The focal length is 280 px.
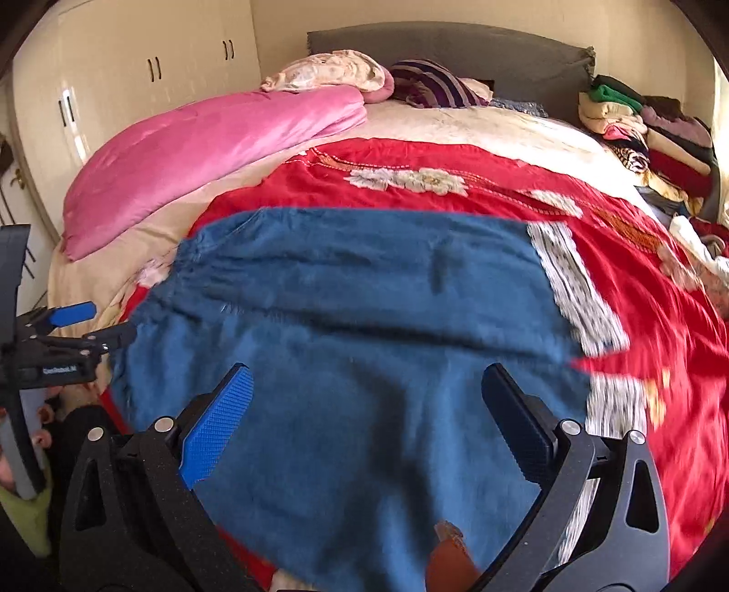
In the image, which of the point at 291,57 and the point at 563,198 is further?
the point at 291,57

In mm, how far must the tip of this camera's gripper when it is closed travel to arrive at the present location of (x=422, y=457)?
73

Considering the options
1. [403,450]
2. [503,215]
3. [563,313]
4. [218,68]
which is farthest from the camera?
[218,68]

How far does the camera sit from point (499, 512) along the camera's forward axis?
0.118 m

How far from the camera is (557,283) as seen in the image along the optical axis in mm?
256

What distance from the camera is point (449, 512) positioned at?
0.121m

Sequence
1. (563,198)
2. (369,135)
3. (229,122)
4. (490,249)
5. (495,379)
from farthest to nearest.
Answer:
1. (369,135)
2. (229,122)
3. (563,198)
4. (490,249)
5. (495,379)

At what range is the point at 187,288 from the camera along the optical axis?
267 millimetres

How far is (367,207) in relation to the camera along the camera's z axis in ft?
1.189

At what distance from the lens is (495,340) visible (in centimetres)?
20.1

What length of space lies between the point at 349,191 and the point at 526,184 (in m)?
0.332

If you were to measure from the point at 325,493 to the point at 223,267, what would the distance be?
25.2 centimetres

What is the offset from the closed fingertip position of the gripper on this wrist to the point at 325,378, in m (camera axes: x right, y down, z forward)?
(-0.029, 0.027, 0.067)

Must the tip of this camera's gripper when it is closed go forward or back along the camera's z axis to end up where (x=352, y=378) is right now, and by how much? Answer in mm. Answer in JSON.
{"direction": "forward", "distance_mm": 64}

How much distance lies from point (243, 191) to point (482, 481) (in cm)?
48.4

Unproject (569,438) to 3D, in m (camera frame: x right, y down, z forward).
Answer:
(0.058, 0.042, 0.055)

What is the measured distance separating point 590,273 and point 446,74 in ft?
4.740

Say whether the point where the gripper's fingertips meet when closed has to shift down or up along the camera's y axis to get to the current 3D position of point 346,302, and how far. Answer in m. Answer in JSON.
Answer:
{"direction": "up", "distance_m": 0.027}

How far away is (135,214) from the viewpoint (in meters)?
0.484

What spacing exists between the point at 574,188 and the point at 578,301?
0.341m

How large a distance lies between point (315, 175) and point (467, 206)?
0.278m

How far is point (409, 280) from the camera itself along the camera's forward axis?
0.865ft

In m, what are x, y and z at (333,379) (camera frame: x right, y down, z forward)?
(-0.022, 0.064, 0.194)

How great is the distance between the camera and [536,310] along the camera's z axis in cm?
23.5

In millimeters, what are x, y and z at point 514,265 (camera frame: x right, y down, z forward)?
(164, -28, 275)

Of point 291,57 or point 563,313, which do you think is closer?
point 563,313

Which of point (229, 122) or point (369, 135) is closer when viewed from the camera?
point (229, 122)
